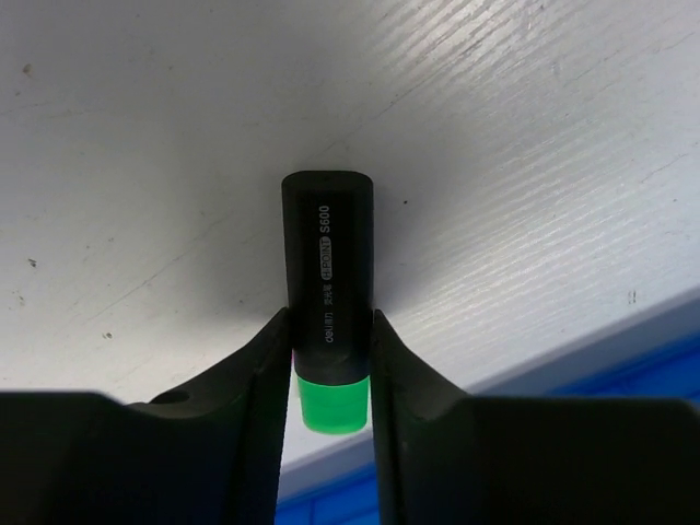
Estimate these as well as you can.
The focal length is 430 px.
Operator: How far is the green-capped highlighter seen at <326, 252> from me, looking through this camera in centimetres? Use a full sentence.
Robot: The green-capped highlighter seen at <326, 252> appears at a camera distance of 11.7 centimetres.
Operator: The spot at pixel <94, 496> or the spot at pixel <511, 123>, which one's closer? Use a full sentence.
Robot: Of the spot at pixel <511, 123> and the spot at pixel <94, 496>, the shallower in depth is the spot at pixel <94, 496>.
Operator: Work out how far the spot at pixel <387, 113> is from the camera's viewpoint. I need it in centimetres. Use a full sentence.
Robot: The photo places the spot at pixel <387, 113> at a depth of 10.7 centimetres.
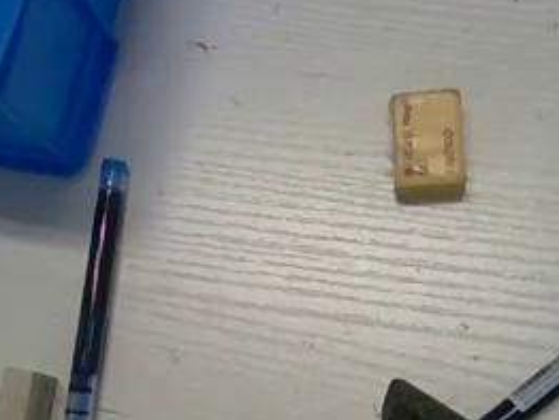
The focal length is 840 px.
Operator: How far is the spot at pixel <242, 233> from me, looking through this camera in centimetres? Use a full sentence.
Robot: The spot at pixel <242, 233> appears at a camera distance of 29.4 centimetres.
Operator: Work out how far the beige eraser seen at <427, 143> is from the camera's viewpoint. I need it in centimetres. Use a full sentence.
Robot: The photo places the beige eraser seen at <427, 143> at a depth of 28.1 centimetres.
